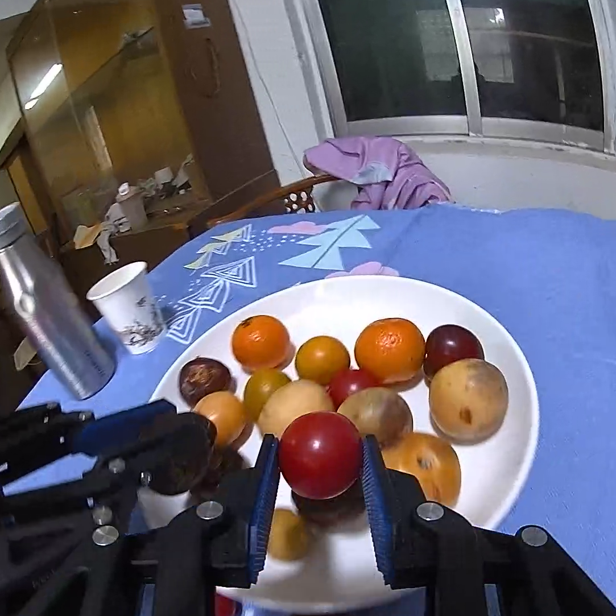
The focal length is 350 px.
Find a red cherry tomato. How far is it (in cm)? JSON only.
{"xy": [320, 452], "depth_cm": 11.1}
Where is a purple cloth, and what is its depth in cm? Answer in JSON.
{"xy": [390, 175], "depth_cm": 88.0}
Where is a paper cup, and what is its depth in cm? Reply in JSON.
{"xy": [124, 298], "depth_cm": 30.9}
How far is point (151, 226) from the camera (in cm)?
107.5
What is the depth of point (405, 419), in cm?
17.1
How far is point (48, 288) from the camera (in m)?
0.25
